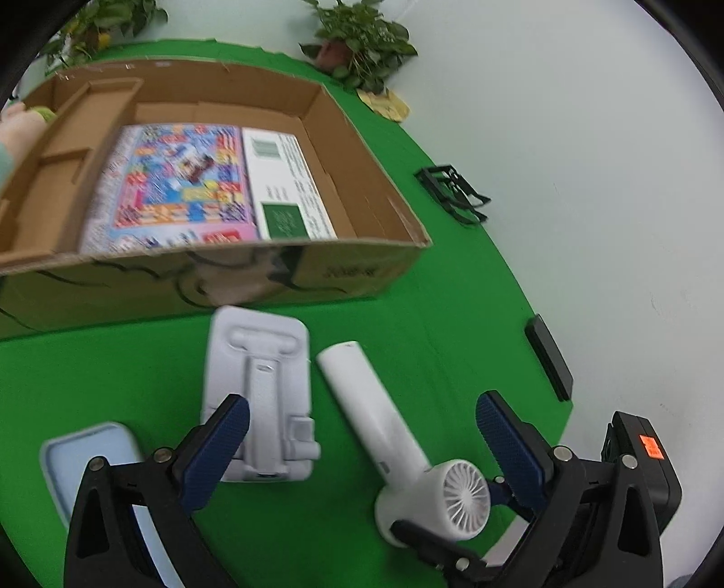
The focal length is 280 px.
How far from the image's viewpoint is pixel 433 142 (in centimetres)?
65.0

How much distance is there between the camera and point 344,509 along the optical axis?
0.153 m

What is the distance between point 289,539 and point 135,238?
0.688 ft

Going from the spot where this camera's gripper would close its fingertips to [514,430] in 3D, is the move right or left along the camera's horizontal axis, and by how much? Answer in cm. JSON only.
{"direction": "right", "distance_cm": 4.9}

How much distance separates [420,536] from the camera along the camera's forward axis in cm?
12.1

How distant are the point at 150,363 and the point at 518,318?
0.521 meters

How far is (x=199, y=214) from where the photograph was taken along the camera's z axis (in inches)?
6.21

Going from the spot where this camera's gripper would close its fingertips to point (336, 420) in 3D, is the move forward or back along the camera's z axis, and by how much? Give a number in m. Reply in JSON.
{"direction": "forward", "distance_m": 0.055}

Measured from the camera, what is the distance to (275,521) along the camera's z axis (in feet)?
0.417

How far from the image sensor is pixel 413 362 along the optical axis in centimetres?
25.2

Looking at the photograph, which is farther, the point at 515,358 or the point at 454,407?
the point at 515,358

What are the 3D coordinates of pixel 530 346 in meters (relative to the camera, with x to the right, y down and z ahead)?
(0.294, 0.059, 0.419)

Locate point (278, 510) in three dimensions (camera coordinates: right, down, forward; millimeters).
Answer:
(-51, 121, 132)

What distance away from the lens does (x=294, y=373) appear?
0.171m

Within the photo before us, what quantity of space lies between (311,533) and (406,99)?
3.308 feet

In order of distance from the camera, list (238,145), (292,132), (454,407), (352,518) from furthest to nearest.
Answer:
(292,132) → (454,407) → (238,145) → (352,518)

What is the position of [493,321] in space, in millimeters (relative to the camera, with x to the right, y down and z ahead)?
(197, 12, 380)

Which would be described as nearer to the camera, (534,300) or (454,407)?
(454,407)

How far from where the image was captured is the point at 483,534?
0.189m

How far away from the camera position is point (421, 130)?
2.211ft

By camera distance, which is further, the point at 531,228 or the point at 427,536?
the point at 531,228

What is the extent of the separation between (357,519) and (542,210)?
61.6 cm

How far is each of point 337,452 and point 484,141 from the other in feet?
2.315

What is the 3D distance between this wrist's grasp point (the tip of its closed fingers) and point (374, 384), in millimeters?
61

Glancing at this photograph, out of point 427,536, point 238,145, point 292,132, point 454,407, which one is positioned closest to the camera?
point 427,536

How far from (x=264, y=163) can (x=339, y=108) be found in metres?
0.174

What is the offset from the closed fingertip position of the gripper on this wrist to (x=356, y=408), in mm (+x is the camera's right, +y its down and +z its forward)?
(-3, 29, 46)
